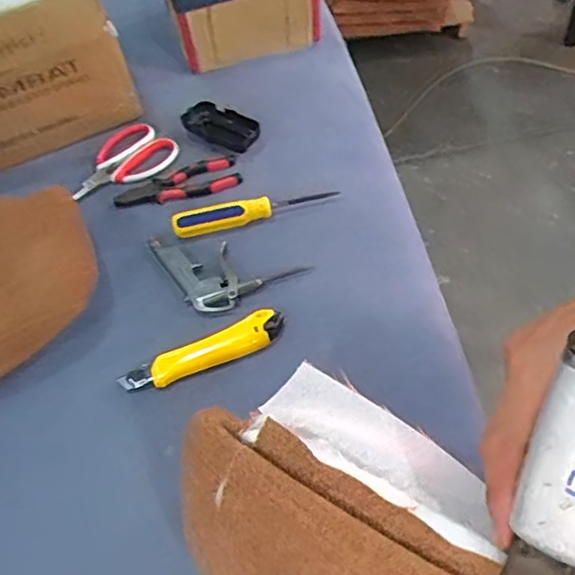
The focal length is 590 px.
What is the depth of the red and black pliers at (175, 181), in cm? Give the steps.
Edges: (117, 207), (233, 156)
Real size across the line of sight ≈ 15.8 cm
Size in the image = √((233 - 117)² + (207 - 156)²) = 127 px
Distance = focal length · real size / size in the image = 590 · 15.8 / 127 = 73.4 cm
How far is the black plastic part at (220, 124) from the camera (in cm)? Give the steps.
Edges: (183, 113), (256, 140)
Real size across the line of sight ≈ 10.5 cm
Size in the image = √((256 - 183)² + (140 - 113)²) = 78 px
Distance = focal length · real size / size in the image = 590 · 10.5 / 78 = 79.4 cm
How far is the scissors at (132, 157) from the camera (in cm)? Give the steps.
Edges: (75, 192), (175, 160)
Real size across the line of sight ≈ 13.8 cm
Size in the image = √((175 - 75)² + (192 - 160)²) = 105 px
Distance = focal length · real size / size in the image = 590 · 13.8 / 105 = 77.5 cm
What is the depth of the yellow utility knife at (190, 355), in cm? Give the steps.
Edges: (126, 390), (283, 320)
Real size across the line of sight ≈ 17.1 cm
Size in the image = √((283 - 126)² + (390 - 320)²) = 172 px
Distance = focal length · real size / size in the image = 590 · 17.1 / 172 = 58.7 cm
